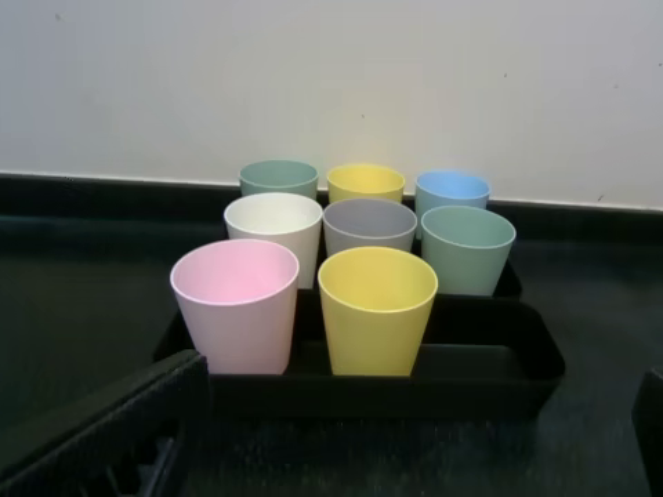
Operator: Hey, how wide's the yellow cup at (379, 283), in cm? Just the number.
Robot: 6.3
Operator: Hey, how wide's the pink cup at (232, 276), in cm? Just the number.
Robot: 6.5
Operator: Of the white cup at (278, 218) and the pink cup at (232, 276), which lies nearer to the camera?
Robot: pink cup
